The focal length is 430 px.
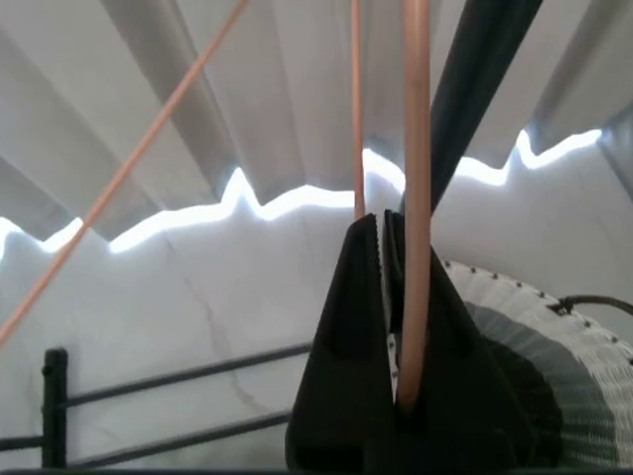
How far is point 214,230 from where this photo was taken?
1.160 m

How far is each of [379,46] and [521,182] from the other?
649 millimetres

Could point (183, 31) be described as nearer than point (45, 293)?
Yes

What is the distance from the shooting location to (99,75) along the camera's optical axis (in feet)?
2.334

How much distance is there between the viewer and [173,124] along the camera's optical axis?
845mm

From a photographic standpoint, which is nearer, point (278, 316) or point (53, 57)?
point (53, 57)

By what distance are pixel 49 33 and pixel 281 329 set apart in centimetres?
74.9

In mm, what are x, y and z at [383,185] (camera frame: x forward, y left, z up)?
(1179, -189, 145)

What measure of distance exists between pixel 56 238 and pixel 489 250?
1.139 metres

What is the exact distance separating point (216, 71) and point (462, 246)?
748mm

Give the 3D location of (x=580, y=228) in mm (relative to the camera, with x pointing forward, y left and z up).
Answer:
(1132, -739, 24)

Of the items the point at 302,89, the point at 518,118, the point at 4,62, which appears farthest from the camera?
the point at 518,118

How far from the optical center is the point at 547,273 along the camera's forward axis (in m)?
1.097

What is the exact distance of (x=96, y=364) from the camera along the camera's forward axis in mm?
1066

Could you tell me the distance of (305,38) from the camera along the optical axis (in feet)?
2.299

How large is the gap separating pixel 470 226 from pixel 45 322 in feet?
3.669

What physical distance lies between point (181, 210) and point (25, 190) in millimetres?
336

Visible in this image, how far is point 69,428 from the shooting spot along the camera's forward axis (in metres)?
1.019

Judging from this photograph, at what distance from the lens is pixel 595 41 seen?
33.91 inches

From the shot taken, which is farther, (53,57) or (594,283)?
(594,283)

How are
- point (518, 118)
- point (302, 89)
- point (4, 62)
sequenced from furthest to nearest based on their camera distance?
point (518, 118), point (302, 89), point (4, 62)

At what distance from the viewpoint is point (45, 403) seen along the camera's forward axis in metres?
1.005

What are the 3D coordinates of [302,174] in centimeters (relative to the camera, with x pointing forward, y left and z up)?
(109.4, 3.1, 15.9)
